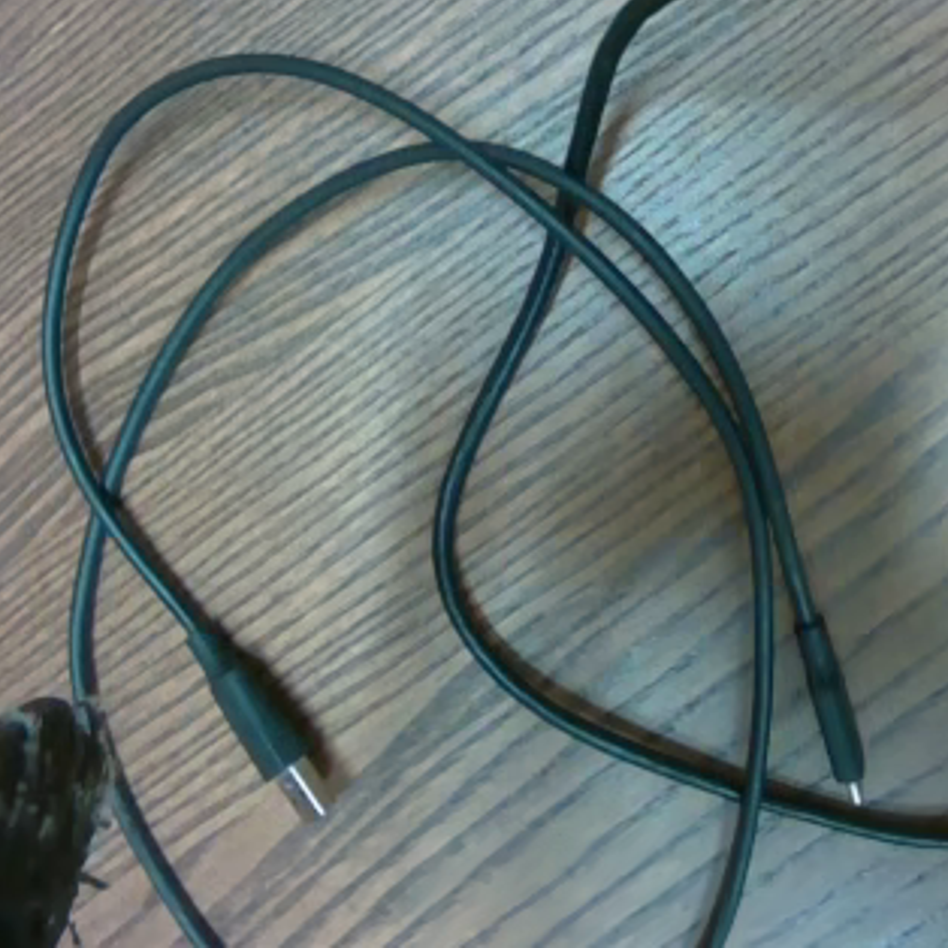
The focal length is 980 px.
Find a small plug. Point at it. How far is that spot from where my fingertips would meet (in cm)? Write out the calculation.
Where the fingertips would meet: pixel (593, 759), depth ≈ 9.5 cm
Small plug: pixel (246, 692), depth ≈ 21.8 cm
Ahead = object depth − fingertip depth = 21.8 − 9.5 = 12.3 cm
Right of the fingertips ≈ -7.8 cm
Down from the fingertips ≈ 3.1 cm
Distance = √(ahead² + right² + down²) = √(12.3² + (-7.8)² + 3.1²) = 14.9 cm
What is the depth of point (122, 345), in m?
0.223
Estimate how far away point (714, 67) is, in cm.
20.4
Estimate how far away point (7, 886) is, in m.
0.080
